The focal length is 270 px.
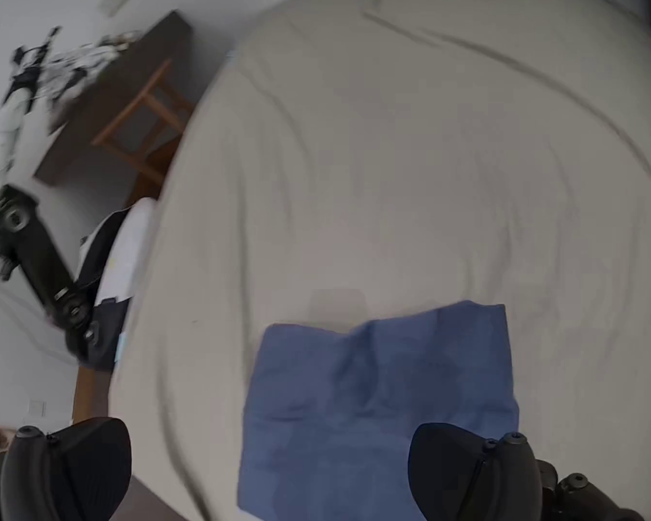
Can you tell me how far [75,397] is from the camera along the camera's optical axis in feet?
3.046

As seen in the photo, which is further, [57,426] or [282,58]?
[57,426]

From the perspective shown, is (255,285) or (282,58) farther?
(282,58)

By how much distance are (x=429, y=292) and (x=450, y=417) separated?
110 mm

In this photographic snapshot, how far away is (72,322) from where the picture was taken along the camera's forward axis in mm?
639

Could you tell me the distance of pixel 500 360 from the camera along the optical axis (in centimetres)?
19.0

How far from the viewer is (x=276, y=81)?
49.6 cm

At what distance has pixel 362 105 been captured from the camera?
374 millimetres

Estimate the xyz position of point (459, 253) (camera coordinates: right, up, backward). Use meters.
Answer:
(0.128, 0.009, -0.247)

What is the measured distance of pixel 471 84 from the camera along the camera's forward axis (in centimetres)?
32.6

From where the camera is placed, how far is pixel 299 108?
42.2 cm

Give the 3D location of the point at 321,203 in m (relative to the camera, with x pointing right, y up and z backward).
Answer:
(-0.004, 0.067, -0.323)

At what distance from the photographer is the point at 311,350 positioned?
235mm

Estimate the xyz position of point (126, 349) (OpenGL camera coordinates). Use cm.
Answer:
(-31.1, -13.8, -33.9)

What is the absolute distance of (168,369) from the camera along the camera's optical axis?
0.972 feet

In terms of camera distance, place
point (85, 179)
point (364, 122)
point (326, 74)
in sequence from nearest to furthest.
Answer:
1. point (364, 122)
2. point (326, 74)
3. point (85, 179)

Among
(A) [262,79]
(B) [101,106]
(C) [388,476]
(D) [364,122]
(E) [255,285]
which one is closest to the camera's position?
(C) [388,476]

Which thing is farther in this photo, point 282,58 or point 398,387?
point 282,58

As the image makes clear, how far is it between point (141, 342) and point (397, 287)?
36.1 centimetres

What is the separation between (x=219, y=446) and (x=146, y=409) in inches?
5.58

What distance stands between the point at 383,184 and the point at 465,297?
0.151m

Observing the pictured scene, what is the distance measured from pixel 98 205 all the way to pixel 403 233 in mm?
1731

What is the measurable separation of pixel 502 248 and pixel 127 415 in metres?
0.522
